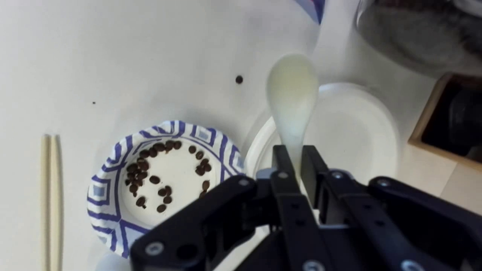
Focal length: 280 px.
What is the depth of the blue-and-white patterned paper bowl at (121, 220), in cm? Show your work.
Actual size ≈ 13.7 cm
Opposite edges: (91, 222), (218, 131)
Size in the image = sqrt((218 - 91)^2 + (222 - 131)^2) = 156 px
Distance = focal length * actual size / size in the image = 280 * 13.7 / 156 = 24.6 cm
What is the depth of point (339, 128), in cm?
35.0
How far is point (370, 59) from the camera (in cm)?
33.6
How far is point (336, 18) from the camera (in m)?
0.305
